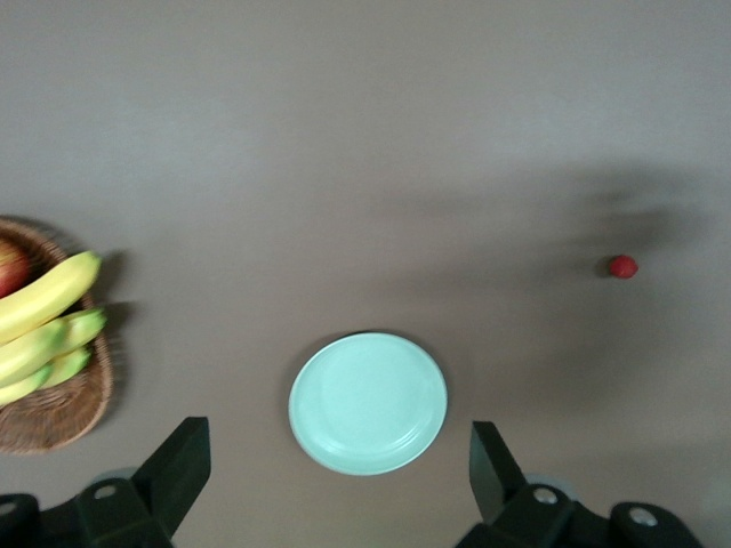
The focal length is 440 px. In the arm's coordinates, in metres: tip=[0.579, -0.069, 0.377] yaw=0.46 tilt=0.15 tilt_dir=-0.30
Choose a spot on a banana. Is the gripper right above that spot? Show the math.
Banana: at (26, 308)
Going straight down, the gripper lands at: (326, 271)
Gap right in the image ≈ -0.297 m
Gap up in the image ≈ -0.014 m
Image right, in the arm's axes = (cos(yaw), sin(yaw)) = (cos(0.46), sin(0.46)) = (0.896, 0.444)
Image up, in the arm's axes = (-sin(yaw), cos(yaw)) = (-0.444, 0.896)
Move = gap right * image right + gap up * image up = -0.297 * (0.896, 0.444) + (-0.014) * (-0.444, 0.896) = (-0.260, -0.144) m
Goal = tip + move = (0.579, -0.069) + (-0.260, -0.144) = (0.319, -0.213) m
Length of the move = sqrt((-0.260)^2 + (-0.144)^2) = 0.297 m
Lined up (within 0.02 m)? 0.297 >= 0.02, so no
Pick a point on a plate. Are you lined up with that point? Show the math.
Plate: at (369, 394)
Going straight down, the gripper lands at: (326, 271)
Gap right in the image ≈ 0.050 m
Gap up in the image ≈ -0.165 m
Image right, in the arm's axes = (cos(yaw), sin(yaw)) = (cos(0.46), sin(0.46)) = (0.896, 0.444)
Image up, in the arm's axes = (-sin(yaw), cos(yaw)) = (-0.444, 0.896)
Move = gap right * image right + gap up * image up = 0.050 * (0.896, 0.444) + (-0.165) * (-0.444, 0.896) = (0.118, -0.126) m
Goal = tip + move = (0.579, -0.069) + (0.118, -0.126) = (0.697, -0.195) m
Length of the move = sqrt(0.118^2 + (-0.126)^2) = 0.173 m
Lined up (within 0.02 m)? 0.173 >= 0.02, so no
